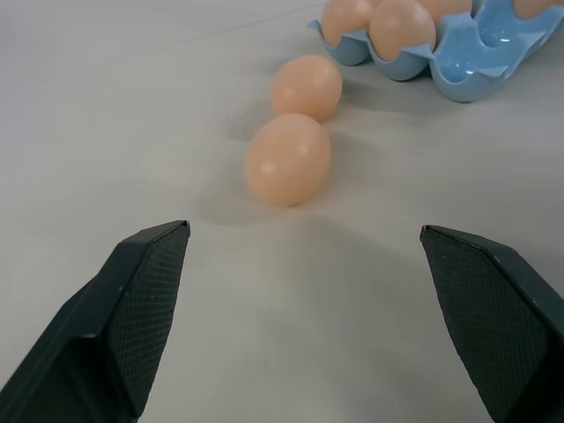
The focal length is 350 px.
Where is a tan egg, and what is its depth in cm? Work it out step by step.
Position in the image: (288, 158)
Opposite edges: (247, 159), (330, 159)
Size in the image = 330 - 247 = 83 px
True size ≈ 3.9 cm
Depth = focal length × true size / size in the image = 350 × 3.9 / 83 = 16.4 cm
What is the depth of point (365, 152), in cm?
18.9
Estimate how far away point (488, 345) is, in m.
0.070
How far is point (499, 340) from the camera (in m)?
0.068
